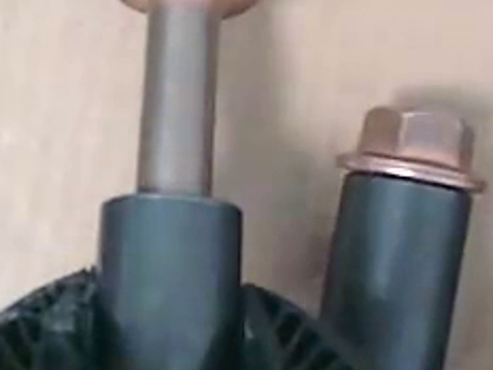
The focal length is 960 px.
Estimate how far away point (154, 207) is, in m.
0.126
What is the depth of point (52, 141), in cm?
17.1
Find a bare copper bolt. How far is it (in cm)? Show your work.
Position in the image: (423, 145)
Opposite edges: (410, 178), (421, 109)
Size in pixels = √((421 − 410)² + (178 − 109)²) = 70 px
True size ≈ 1.1 cm
Depth = focal length × true size / size in pixels = 960 × 1.1 / 70 = 15.1 cm
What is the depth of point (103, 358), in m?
0.125
